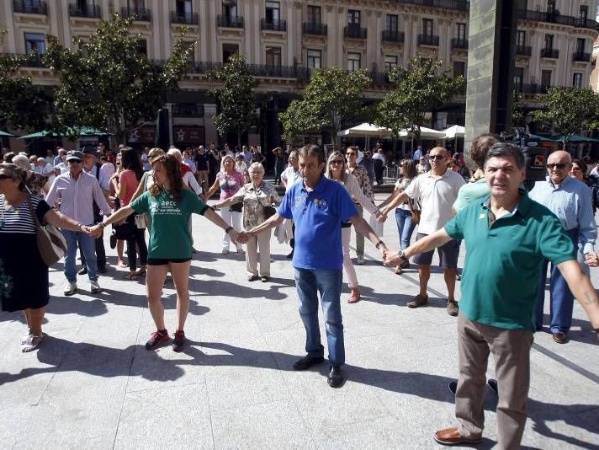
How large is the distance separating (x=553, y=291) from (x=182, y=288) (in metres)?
3.48

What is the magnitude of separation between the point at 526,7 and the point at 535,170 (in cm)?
4001

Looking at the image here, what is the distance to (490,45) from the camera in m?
8.27

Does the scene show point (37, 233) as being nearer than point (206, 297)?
Yes

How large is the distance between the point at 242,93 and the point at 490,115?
18.4 m

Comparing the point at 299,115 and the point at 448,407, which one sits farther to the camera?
the point at 299,115

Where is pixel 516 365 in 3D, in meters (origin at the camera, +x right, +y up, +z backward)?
(1.16, -0.75, -2.35)

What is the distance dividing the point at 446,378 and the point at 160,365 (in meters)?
2.40

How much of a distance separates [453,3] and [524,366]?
38.5m

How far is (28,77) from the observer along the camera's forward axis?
2009 centimetres

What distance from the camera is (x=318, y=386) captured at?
340 centimetres

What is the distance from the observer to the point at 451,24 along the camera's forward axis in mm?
35008

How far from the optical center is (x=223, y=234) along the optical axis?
9.33 meters

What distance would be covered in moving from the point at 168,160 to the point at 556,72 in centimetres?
4351

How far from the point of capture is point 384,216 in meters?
4.86

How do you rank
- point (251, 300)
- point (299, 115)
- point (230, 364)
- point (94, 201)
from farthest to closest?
1. point (299, 115)
2. point (94, 201)
3. point (251, 300)
4. point (230, 364)

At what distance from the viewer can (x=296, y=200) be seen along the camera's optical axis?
3.53 meters

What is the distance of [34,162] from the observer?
38.5 feet

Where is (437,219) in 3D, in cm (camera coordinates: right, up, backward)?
(150, 6, -478)

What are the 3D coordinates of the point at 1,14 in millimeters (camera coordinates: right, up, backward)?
(-17810, 12533, -25489)

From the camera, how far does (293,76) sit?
29966mm

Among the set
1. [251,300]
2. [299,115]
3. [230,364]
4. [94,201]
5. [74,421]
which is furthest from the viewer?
[299,115]

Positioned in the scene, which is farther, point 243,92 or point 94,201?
point 243,92
